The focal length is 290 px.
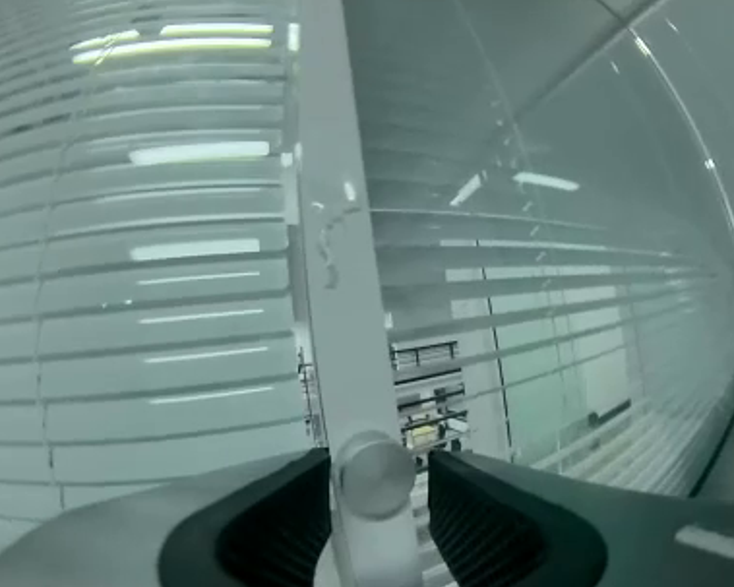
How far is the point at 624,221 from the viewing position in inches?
10.64

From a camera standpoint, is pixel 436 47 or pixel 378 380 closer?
pixel 378 380

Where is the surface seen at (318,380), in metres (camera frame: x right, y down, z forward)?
(-0.020, 0.036, 0.118)

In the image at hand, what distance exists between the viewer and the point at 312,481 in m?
0.079

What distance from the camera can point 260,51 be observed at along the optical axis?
16.2 centimetres

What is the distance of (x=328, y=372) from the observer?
0.391 ft

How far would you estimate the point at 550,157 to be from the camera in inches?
9.62

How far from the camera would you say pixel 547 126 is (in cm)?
25.6

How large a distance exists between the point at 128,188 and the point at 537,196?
0.948 feet

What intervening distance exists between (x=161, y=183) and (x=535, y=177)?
10.95 inches

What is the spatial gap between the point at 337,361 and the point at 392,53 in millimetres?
252

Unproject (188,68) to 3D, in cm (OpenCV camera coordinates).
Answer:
(-11.2, -14.1, 14.4)

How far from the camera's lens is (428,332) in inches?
6.53

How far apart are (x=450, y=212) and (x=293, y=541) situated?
0.191m

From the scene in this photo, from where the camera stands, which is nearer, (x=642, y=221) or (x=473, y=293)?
(x=473, y=293)

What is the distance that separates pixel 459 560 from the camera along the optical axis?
63mm

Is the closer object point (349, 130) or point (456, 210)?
point (349, 130)

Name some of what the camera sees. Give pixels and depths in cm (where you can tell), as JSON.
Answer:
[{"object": "small round knob", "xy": [372, 475], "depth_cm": 10.2}, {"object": "white window post", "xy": [328, 206]}]
